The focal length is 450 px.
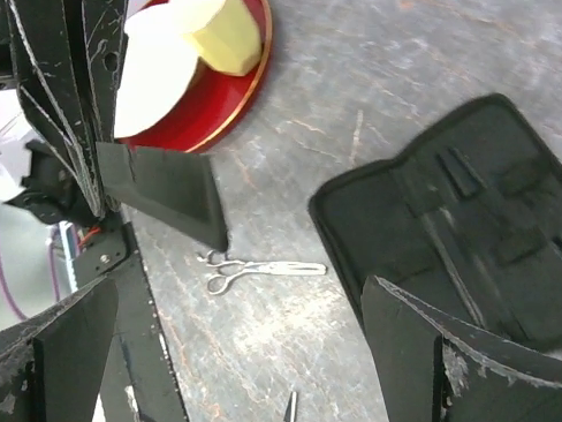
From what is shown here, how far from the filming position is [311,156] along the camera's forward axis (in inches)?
20.64

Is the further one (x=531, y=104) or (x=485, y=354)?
(x=531, y=104)

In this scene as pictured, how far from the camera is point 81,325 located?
0.371ft

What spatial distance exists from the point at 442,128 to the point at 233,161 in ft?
0.813

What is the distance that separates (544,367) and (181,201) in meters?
0.106

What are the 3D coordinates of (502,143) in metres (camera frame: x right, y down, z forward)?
(0.198, -0.060, 0.421)

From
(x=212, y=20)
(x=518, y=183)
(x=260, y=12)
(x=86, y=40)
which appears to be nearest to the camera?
(x=86, y=40)

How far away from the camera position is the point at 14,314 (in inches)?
26.21

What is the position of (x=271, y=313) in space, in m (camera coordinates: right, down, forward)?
(-0.011, 0.111, 0.487)

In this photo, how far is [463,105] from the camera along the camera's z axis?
0.451 meters

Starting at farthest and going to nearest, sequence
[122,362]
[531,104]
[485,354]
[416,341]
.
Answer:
1. [122,362]
2. [531,104]
3. [416,341]
4. [485,354]

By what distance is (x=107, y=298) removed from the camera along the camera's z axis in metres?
0.137

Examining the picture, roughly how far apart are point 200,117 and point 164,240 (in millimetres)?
175

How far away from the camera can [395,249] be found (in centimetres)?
44.3

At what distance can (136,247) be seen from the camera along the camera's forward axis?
1.966ft

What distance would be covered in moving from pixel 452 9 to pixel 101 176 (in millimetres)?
435

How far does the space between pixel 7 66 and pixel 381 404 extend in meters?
0.395

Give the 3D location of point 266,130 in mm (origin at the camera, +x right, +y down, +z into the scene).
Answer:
(-19, -99, 563)

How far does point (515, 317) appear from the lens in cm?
38.5

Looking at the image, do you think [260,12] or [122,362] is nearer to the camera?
[122,362]

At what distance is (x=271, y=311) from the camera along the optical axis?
1.599ft

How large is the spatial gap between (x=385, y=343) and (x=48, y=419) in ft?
0.293
